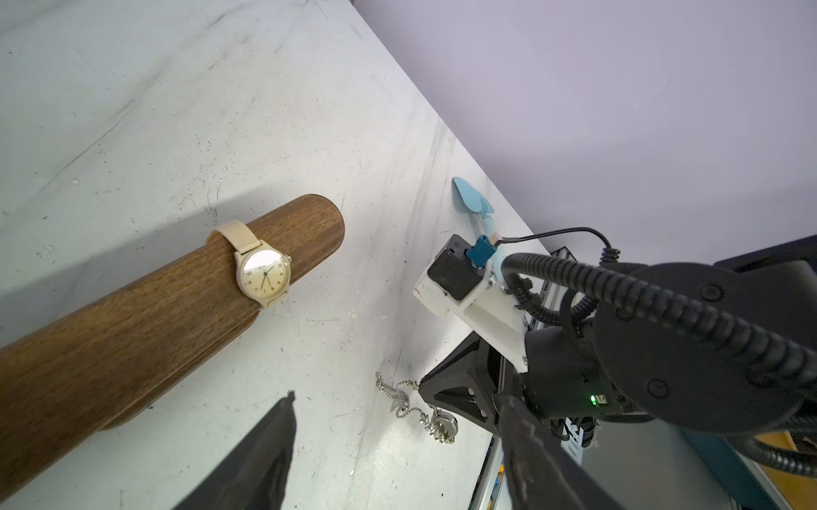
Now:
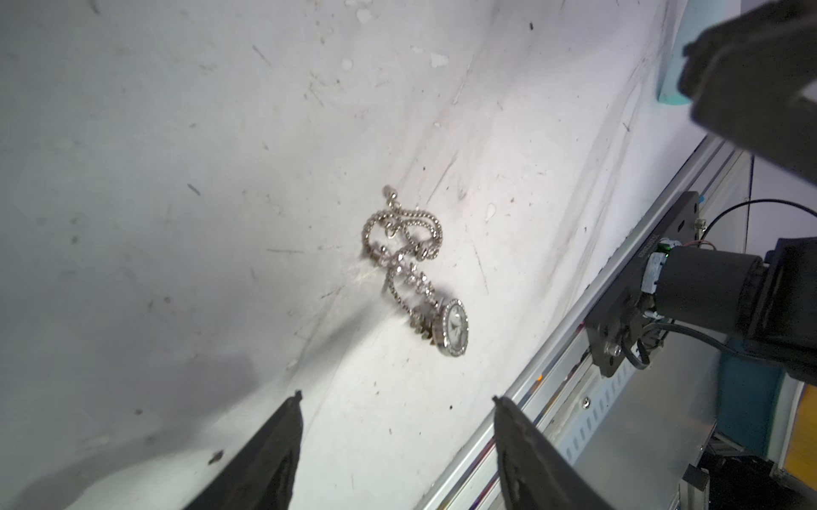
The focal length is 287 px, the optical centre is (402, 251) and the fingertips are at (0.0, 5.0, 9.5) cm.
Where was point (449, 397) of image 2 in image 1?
[439, 486]
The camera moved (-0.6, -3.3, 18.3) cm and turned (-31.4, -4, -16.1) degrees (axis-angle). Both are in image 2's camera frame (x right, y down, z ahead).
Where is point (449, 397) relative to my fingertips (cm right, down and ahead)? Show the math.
Same point in image 1: (439, 486)
Lens distortion: small, but non-square pixels can throw off triangulation
Depth ≈ 16.3 cm
Right of the camera ≈ 2.7 cm
Down from the camera ≈ 7.8 cm
Offset = (right, down, depth) - fingertips = (2.7, 7.8, 16.3) - (0.0, 5.0, 9.5) = (2.7, 2.8, 6.8) cm
Between the fingers? no
